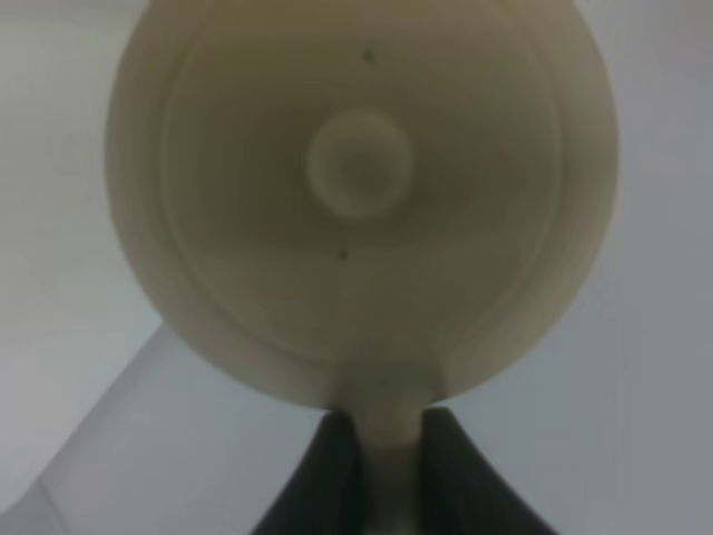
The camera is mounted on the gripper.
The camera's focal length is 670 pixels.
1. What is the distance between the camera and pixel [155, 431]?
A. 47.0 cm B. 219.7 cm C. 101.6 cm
A
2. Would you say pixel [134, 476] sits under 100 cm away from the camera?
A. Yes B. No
A
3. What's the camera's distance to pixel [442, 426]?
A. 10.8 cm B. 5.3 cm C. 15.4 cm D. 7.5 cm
A
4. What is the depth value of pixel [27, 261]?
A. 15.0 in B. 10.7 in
B
